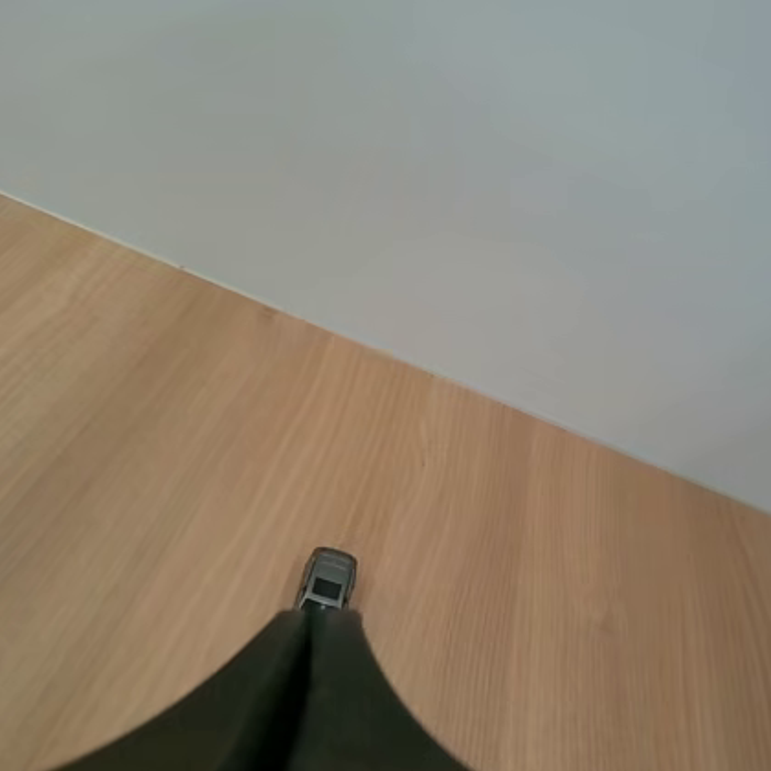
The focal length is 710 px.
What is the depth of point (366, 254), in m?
0.48
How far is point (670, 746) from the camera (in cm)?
37.8
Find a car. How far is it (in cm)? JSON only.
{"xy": [329, 575], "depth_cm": 35.4}
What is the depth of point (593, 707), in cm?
37.8
